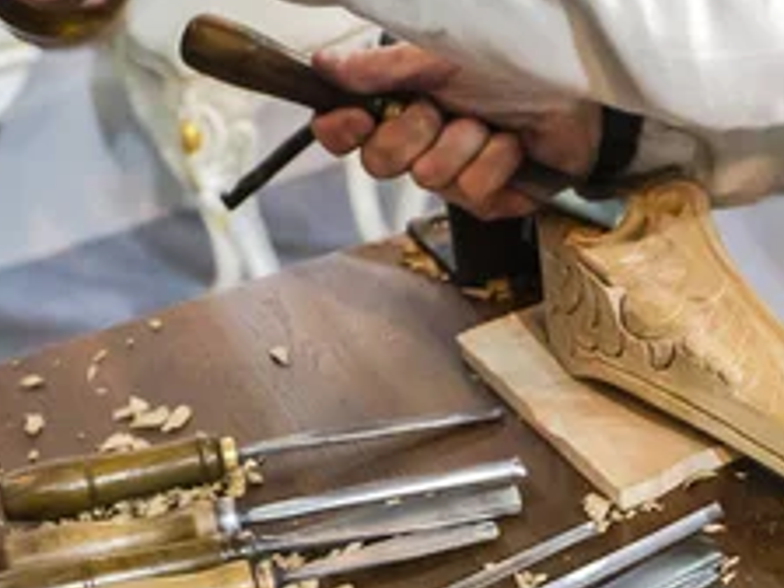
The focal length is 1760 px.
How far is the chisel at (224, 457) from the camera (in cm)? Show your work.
Opposite edges: (0, 508), (496, 410)
True size ≈ 29.6 cm
Apparent size = sqrt((496 - 0)^2 + (508 - 410)^2) = 506 px
Depth = focal length * true size / apparent size = 1760 * 29.6 / 506 = 103.0 cm
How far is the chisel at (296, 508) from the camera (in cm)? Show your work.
Opposite edges: (2, 551), (527, 475)
True size ≈ 29.5 cm
Apparent size = sqrt((527 - 2)^2 + (551 - 475)^2) = 530 px
Depth = focal length * true size / apparent size = 1760 * 29.5 / 530 = 98.0 cm
